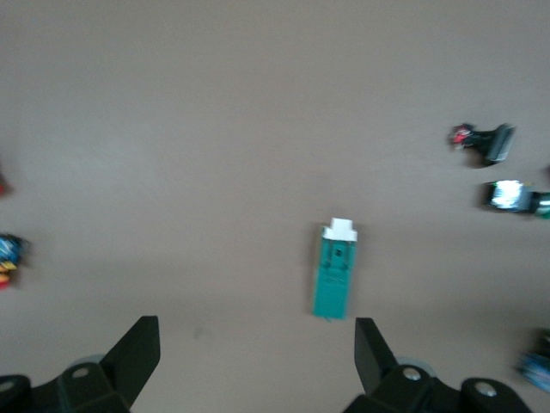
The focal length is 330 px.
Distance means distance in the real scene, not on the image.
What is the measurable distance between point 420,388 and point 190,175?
1.394ft

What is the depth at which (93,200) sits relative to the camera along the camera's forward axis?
48.2 cm

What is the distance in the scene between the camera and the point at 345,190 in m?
0.465

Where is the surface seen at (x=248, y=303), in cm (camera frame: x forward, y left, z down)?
(47.3, 4.1, 13.2)

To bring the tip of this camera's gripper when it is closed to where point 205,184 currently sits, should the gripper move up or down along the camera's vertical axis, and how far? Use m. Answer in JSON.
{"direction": "up", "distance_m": 0.099}

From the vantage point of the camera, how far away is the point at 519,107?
451 mm

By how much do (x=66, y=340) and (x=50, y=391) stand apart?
1.542 ft

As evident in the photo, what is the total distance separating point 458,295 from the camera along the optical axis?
45.9 cm

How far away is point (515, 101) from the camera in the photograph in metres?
0.452

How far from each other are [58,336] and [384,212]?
1.663 feet

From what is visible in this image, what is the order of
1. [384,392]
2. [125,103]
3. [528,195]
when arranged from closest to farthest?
[384,392], [528,195], [125,103]

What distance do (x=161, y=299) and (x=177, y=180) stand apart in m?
0.174

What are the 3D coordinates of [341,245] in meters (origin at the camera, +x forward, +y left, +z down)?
(0.420, -0.080, 0.045)

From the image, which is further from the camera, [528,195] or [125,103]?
[125,103]

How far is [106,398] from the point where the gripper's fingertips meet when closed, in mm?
85

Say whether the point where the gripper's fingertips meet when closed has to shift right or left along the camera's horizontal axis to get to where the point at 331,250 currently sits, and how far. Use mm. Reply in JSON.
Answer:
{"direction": "right", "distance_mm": 78}

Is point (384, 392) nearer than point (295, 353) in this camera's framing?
Yes

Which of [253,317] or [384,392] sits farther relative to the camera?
[253,317]

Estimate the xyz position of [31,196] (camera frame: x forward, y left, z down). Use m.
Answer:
(0.486, 0.363, -0.020)

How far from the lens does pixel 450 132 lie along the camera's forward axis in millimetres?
457

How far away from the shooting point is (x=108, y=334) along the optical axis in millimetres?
483

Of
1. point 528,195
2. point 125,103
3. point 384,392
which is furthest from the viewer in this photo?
point 125,103

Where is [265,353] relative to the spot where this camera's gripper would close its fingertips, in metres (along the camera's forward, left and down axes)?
(0.308, 0.008, 0.141)

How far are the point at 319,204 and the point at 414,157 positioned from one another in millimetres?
147

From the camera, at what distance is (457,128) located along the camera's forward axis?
0.456 meters

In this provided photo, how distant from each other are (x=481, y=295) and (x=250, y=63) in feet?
1.501

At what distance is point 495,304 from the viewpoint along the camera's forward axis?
45.7 centimetres
